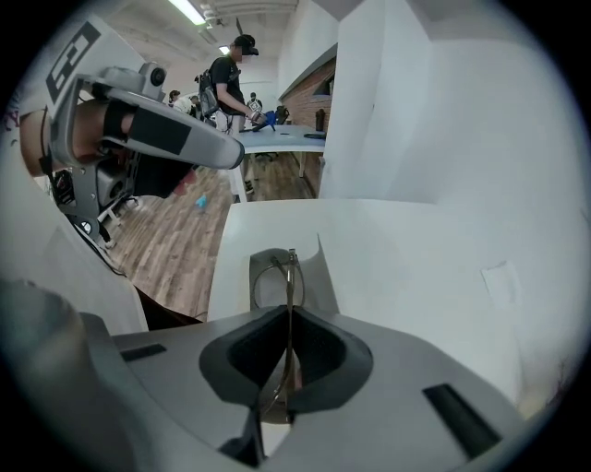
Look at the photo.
<question>how far away is the white table at (416, 241) from the camera in this shot</question>
<answer>About 22.0 cm from the camera.</answer>
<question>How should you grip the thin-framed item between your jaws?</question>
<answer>Gently, so the frame doesn't bend</answer>
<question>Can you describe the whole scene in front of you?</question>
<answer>Your gripper is over a white surface beside white walls, with a pair of glasses at its jaws. Another grey robot arm or gripper device is on the left. Behind it is a room with a wood-look floor, a table and several people, one wearing a cap and a backpack.</answer>
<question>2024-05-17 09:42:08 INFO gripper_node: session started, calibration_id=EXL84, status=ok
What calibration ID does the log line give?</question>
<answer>EXL84</answer>
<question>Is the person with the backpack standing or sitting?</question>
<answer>Standing</answer>
<question>Along the viewing direction, how far away is pixel (199, 266)?</question>
<answer>Estimated at 104.7 cm.</answer>
<question>What is the distance between the camera and pixel (220, 223)?</question>
<answer>Depth: 137.8 cm.</answer>
